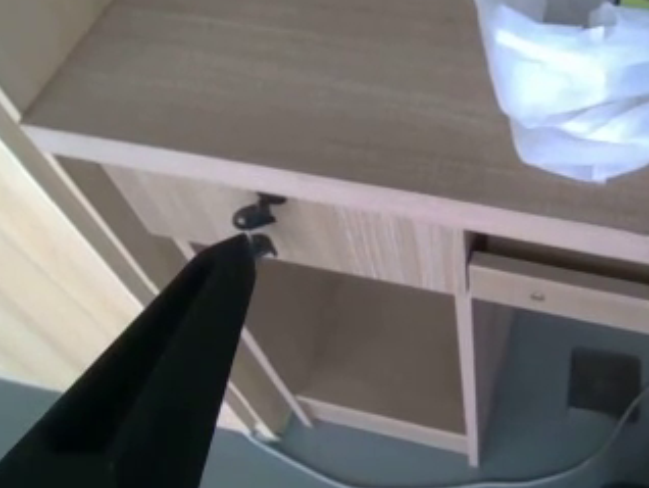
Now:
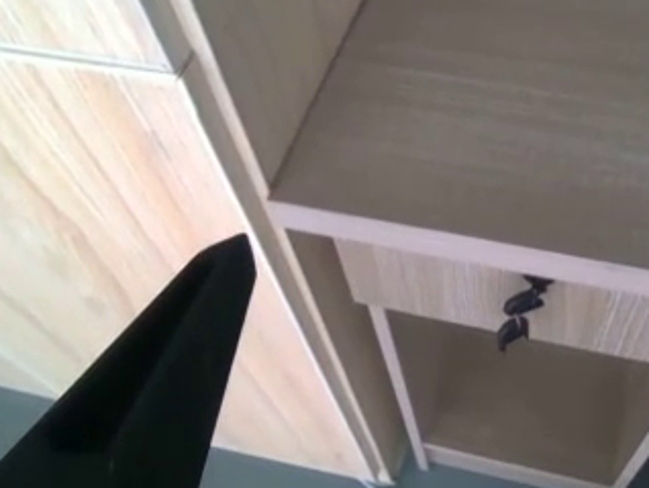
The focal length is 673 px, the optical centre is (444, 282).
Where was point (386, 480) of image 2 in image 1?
[268, 435]
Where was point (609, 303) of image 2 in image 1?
[339, 220]
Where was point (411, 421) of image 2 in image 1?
[270, 369]
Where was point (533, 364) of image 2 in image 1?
[408, 323]
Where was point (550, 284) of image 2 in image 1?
[283, 202]
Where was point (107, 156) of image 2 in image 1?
out of view
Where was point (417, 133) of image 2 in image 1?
[164, 67]
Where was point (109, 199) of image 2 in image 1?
out of view
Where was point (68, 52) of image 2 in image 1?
out of view
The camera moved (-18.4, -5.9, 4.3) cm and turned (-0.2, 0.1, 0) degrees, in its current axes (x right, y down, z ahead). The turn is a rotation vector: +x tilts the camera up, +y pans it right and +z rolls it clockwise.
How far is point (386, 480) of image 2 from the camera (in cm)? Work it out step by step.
In image 1: (268, 435)
Lens distortion: small
With the camera's turn undone = (268, 435) rotated by (0.2, -0.1, 0) degrees = (267, 433)
Parallax in x = 267 − 386 = -119 px
Pixels from centre = 267 − 444 = -177 px
Depth = (focal length × move right − pixels from centre × move ahead) ÷ parallax = (673 × (-18.4) − (-177) × 4.3) ÷ (-119) = (-12383.2 − (-761.1)) ÷ (-119) = -11622.1 ÷ (-119) = 97.7 cm
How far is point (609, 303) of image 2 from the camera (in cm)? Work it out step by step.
In image 1: (339, 220)
Lens distortion: small
With the camera's turn undone = (339, 220) rotated by (0.2, -0.1, 0) degrees = (338, 218)
Parallax in x = 338 − 609 = -271 px
Pixels from centre = 338 − 444 = -106 px
Depth = (focal length × move right − pixels from centre × move ahead) ÷ parallax = (673 × (-18.4) − (-106) × 4.3) ÷ (-271) = (-12383.2 − (-455.8)) ÷ (-271) = -11927.4 ÷ (-271) = 44.0 cm
